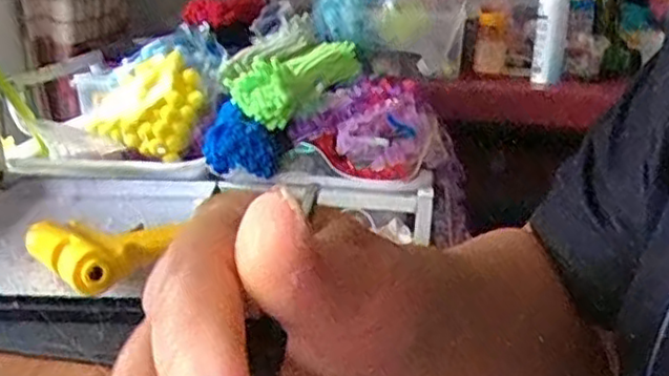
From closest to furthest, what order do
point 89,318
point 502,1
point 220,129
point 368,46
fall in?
point 89,318
point 220,129
point 368,46
point 502,1

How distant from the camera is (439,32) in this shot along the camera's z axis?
1088 mm

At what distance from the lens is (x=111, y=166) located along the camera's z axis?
786 mm

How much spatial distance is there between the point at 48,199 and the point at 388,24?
1.937 feet

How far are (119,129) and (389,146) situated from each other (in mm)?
301

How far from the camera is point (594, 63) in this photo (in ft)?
3.767

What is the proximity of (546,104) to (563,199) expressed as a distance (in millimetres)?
846

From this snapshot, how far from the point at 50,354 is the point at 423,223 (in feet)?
1.384

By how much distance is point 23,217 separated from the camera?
625 millimetres

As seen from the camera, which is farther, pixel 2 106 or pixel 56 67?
pixel 56 67

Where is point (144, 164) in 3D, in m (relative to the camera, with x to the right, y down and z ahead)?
(-0.201, -0.025, 0.769)

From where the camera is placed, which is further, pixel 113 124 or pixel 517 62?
pixel 517 62

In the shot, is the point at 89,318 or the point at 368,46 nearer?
the point at 89,318

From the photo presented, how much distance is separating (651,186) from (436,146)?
525 millimetres

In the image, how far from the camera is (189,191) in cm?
67.2

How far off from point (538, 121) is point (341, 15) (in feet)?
1.137

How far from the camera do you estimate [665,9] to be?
131.8cm

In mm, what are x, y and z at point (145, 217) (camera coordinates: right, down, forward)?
(-168, 27, 648)

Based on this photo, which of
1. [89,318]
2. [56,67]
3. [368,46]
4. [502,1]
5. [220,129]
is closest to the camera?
[89,318]

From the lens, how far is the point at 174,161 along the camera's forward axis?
78.7 cm

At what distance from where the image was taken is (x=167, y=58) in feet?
2.755

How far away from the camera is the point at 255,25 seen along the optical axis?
1.150 metres

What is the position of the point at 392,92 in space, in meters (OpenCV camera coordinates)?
(0.063, -0.104, 0.791)
